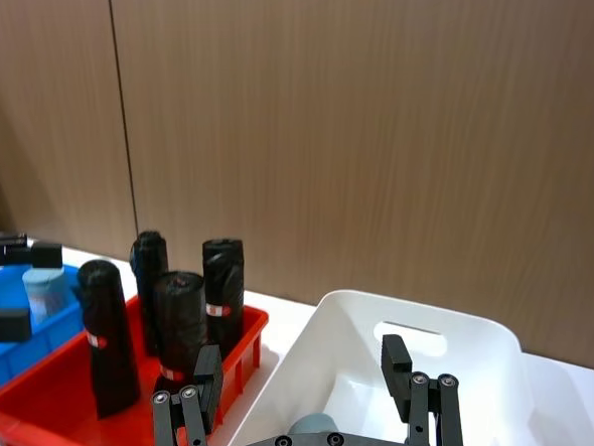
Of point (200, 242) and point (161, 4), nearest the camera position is point (161, 4).
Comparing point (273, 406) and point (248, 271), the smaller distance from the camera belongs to point (273, 406).
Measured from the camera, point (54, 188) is 75.0 cm away.
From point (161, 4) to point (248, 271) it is 42.0 cm.
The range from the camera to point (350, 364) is 46.7 cm.
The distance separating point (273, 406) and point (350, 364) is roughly 17.4 cm.
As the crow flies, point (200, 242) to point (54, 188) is 32.6 cm.
